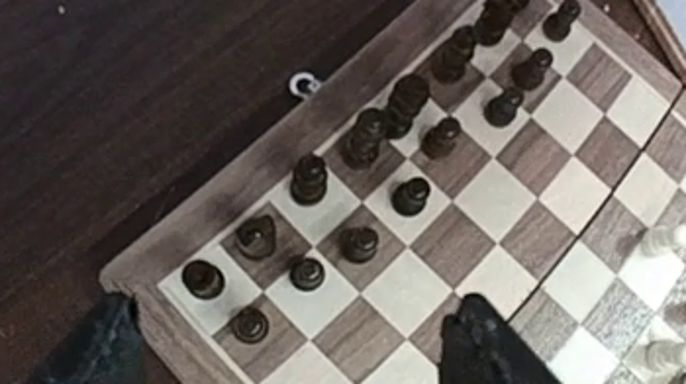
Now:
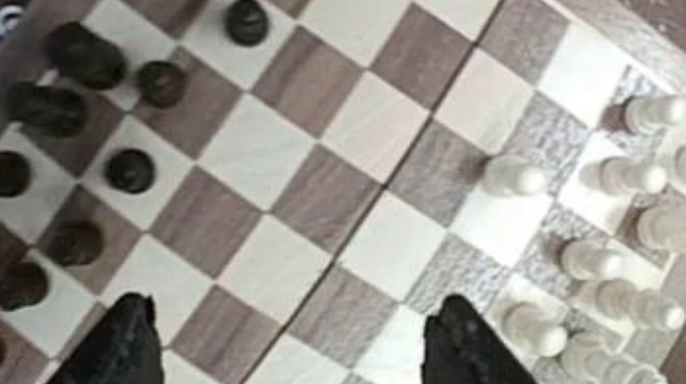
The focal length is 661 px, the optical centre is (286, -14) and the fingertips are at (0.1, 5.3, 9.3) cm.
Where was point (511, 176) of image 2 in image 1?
[659, 243]
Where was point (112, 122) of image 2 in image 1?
[396, 163]
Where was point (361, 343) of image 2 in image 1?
[549, 352]
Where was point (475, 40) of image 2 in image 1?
[642, 147]
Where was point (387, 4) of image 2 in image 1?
[588, 114]
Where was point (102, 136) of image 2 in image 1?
[387, 172]
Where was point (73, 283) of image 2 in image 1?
[342, 278]
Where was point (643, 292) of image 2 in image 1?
out of view
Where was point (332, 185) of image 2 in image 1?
[544, 230]
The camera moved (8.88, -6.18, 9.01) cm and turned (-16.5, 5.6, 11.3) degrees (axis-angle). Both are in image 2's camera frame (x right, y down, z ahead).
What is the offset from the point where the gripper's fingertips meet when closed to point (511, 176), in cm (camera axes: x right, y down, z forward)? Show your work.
Match in image 1: (659, 243)
Lens distortion: too large to triangulate
Estimated depth ≈ 21.4 cm
Right of the camera ≈ 7.8 cm
Down from the camera ≈ 6.6 cm
From the fingertips = (right, down, depth) - fingertips = (7.8, 6.6, 21.4) - (0.1, 5.3, 9.3) = (7.7, 1.3, 12.1) cm
Would the fingertips close on that exact spot? no
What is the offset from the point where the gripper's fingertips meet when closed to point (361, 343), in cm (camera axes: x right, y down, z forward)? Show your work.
Match in image 1: (549, 352)
Lens distortion: too large to triangulate
Estimated depth ≈ 20.6 cm
Right of the camera ≈ 2.6 cm
Down from the camera ≈ 12.4 cm
From the fingertips = (right, down, depth) - fingertips = (2.6, 12.4, 20.6) - (0.1, 5.3, 9.3) = (2.5, 7.1, 11.3) cm
Would the fingertips close on that exact spot? no
